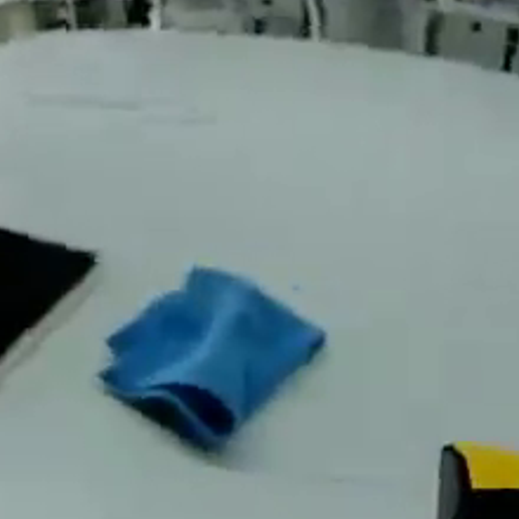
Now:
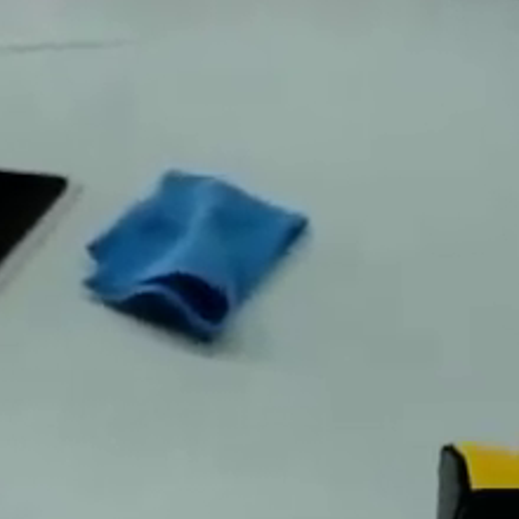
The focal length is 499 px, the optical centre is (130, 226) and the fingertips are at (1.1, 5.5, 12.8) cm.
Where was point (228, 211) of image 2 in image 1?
[250, 319]
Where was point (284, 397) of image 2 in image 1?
[282, 512]
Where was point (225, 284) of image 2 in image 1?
[234, 399]
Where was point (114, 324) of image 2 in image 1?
[125, 419]
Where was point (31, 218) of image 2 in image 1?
[56, 293]
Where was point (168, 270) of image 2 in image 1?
[180, 379]
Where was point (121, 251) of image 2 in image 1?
[138, 347]
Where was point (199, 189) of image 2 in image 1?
[225, 292]
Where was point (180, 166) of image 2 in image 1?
[209, 262]
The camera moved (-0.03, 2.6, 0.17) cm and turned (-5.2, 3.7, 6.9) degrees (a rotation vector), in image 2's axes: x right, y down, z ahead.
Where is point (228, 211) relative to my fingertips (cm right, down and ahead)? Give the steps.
In image 1: (250, 319)
Lens distortion: small
Corrected for the turn = (250, 319) rotated by (5.2, -3.7, -6.9) degrees = (223, 259)
Disparity in y = 259 - 211 = 48 px
Pixels from centre = 259 - 226 = 33 px
Depth = (focal length * move down - pixels from centre * move ahead) / disparity = (499 * 2.6 - 33 * 0.17) / 48 = (1297.4 - 5.61) / 48 = 1291.79 / 48 = 26.9 cm
Right of the camera = (x - centre x) * depth / focal length = (228 - 130) * 26.9 / 499 = 5.3 cm
Down from the camera = (y - centre y) * depth / focal length = (211 - 226) * 26.9 / 499 = -0.8 cm
From the fingertips = (right, down, depth) - fingertips = (5.3, -0.8, 26.9) - (1.1, 5.5, 12.8) = (4.2, -6.3, 14.1) cm
Between the fingers? no
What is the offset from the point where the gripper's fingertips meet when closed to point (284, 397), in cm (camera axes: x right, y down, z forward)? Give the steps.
In image 1: (282, 512)
Lens distortion: too large to triangulate
Estimated depth: about 18.5 cm
Right of the camera: about 6.2 cm
Down from the camera: about 6.9 cm
From the fingertips = (right, down, depth) - fingertips = (6.2, 6.9, 18.5) - (1.1, 5.5, 12.8) = (5.1, 1.4, 5.7) cm
Between the fingers? no
